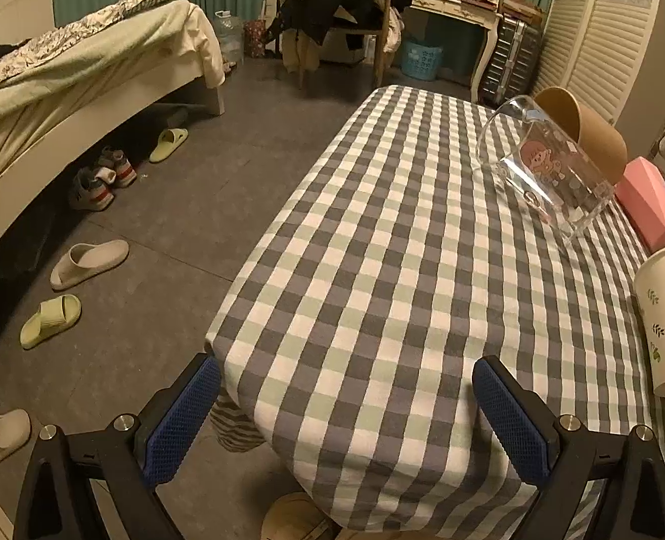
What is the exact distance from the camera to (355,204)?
0.584ft

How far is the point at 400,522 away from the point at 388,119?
301 mm

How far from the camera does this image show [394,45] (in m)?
1.32

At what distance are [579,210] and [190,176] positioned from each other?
1132 mm

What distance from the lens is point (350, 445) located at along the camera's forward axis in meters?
0.10

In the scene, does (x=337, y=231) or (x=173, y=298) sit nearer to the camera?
(x=337, y=231)

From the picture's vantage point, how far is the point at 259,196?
37.63 inches

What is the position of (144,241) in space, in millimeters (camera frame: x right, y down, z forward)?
(-564, -85, 808)

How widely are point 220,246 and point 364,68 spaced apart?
6.266 feet

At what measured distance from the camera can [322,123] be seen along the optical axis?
130.9 centimetres

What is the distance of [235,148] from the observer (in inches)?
44.56

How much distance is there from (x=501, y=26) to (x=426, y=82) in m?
0.75

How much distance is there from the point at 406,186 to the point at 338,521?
0.647 ft

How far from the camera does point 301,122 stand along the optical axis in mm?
1304

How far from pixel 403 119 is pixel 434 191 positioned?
0.11m

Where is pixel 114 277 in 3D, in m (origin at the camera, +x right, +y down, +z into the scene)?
(-0.620, 0.021, 0.722)

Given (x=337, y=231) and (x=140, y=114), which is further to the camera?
(x=140, y=114)

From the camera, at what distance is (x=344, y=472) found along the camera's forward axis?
0.329 feet

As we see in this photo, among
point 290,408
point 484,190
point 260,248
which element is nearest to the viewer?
point 290,408

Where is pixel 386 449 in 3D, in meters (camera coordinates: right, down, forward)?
(0.019, 0.065, 0.099)

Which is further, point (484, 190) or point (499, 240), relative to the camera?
point (484, 190)

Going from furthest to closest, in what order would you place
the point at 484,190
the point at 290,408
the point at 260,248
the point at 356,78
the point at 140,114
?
the point at 356,78 → the point at 140,114 → the point at 484,190 → the point at 260,248 → the point at 290,408

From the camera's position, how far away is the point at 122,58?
63.8cm
